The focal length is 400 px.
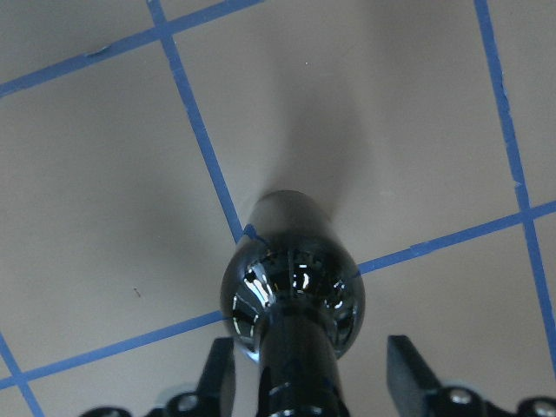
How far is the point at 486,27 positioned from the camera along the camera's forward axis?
314 mm

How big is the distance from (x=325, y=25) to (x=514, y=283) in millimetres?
276

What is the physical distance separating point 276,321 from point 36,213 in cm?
27.9

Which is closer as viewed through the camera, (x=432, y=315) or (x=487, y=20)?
(x=487, y=20)

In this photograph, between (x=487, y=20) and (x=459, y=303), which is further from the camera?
(x=459, y=303)

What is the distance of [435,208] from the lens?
0.342 m

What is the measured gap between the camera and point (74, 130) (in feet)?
1.071

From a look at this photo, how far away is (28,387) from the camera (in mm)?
373

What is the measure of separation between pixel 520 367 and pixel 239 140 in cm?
33.2

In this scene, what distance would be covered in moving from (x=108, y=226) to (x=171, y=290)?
78 mm

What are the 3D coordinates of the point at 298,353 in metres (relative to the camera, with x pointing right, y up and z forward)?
(0.005, -0.049, 0.134)

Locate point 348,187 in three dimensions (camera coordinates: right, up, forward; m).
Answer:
(0.055, 0.016, 0.338)

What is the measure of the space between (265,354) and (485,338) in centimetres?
30.2

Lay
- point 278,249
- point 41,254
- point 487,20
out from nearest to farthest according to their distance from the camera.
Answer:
point 278,249
point 487,20
point 41,254

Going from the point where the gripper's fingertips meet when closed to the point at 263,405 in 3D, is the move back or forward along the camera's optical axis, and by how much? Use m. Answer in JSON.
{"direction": "back", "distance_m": 0.041}

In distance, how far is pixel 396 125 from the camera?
32.8 centimetres

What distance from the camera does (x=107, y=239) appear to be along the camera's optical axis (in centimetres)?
34.5

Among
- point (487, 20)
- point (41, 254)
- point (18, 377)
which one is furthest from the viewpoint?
point (18, 377)

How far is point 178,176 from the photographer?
0.335m

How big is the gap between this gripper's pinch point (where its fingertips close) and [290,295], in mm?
25

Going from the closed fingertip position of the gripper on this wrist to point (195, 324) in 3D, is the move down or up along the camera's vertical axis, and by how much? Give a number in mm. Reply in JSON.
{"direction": "down", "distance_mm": 47}

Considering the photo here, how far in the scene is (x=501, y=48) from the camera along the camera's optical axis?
317mm

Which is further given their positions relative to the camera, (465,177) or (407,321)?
(407,321)

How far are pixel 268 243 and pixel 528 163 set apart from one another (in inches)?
10.31

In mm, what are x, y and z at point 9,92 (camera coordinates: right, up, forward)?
(-219, 91, 320)

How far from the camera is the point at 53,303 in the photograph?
1.168 ft

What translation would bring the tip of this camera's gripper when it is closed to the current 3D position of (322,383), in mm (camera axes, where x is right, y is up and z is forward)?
(1, 6, -39)
